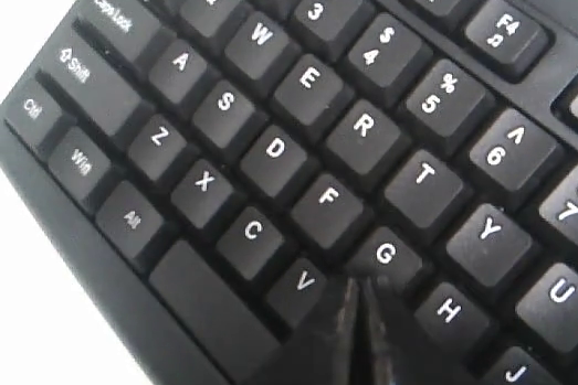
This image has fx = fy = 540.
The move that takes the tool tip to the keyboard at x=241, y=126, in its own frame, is 3.0 cm left, 4.0 cm up and 3.7 cm forward.
